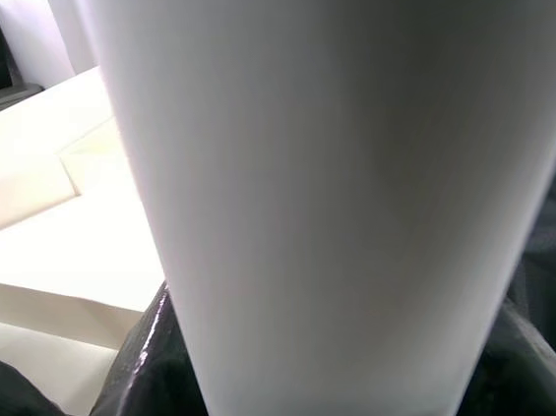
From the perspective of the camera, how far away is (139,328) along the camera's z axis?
0.064 meters

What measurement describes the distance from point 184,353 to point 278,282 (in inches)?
0.77

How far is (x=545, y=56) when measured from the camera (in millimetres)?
43

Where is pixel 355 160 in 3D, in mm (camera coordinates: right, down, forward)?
(9, -5, 45)

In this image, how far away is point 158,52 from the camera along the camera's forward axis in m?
0.044

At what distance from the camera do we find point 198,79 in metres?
0.044

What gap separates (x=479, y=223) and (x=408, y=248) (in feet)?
0.034

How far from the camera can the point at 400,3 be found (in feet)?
0.124

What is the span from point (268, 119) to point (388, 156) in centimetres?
1.4

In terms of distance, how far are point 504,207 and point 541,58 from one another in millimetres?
19

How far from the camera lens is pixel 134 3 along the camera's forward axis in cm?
4.2

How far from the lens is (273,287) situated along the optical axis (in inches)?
2.15

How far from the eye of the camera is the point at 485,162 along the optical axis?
4.8cm

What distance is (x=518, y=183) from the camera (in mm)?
52

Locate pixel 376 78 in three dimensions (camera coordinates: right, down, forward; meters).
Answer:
(0.010, -0.013, 0.041)

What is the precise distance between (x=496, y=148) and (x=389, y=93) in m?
0.016

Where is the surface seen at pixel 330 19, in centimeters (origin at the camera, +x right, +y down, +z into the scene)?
(0.5, -1.8, 3.9)
